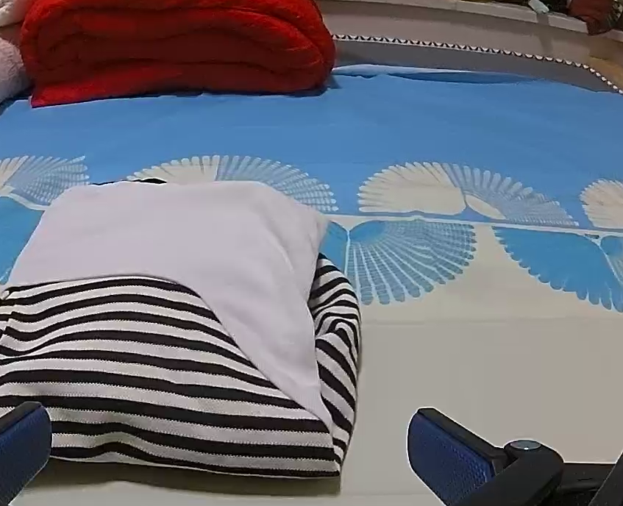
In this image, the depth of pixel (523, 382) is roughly 39.4 cm.
